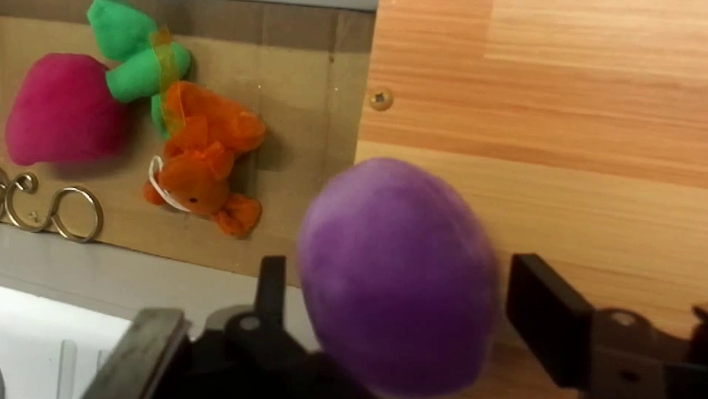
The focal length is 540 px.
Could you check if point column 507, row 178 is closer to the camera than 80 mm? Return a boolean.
False
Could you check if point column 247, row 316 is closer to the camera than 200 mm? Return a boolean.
True
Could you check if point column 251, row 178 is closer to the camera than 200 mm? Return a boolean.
False
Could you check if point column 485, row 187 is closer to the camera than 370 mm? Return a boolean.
True
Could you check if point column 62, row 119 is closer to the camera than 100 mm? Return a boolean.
False
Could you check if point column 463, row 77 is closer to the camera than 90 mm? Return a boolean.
False
